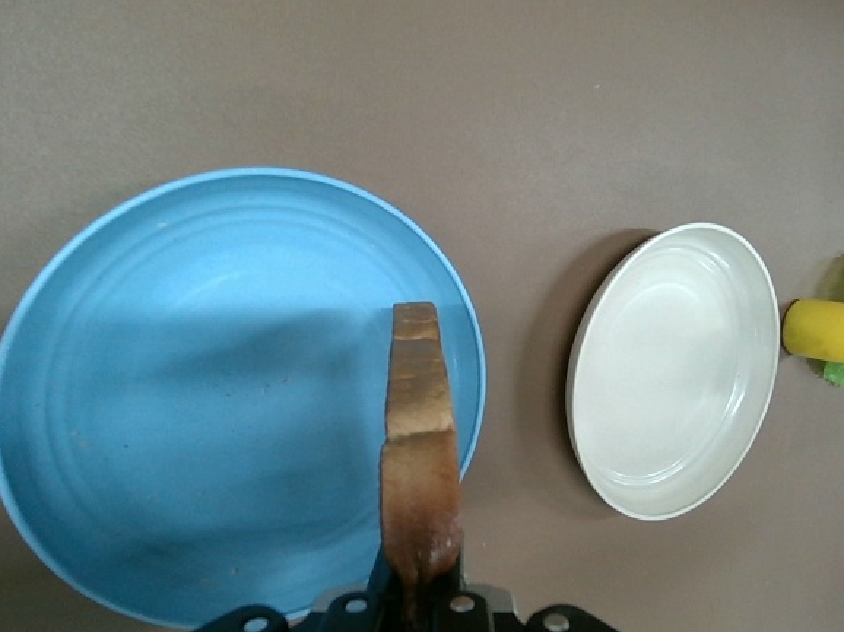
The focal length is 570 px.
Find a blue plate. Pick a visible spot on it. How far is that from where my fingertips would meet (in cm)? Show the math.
Where the fingertips would meet: pixel (422, 561), depth ≈ 16.4 cm
Blue plate: pixel (187, 386), depth ≈ 23.6 cm
Forward = object depth − fingertip depth = 23.6 − 16.4 = 7.2 cm
Right of the fingertips ≈ -10.3 cm
Down from the fingertips ≈ -4.6 cm
Total distance = √(forward² + right² + down²) = √(7.2² + (-10.3)² + (-4.6)²) = 13.4 cm
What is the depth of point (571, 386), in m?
0.330
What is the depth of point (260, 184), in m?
0.225
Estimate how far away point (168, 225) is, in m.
0.215
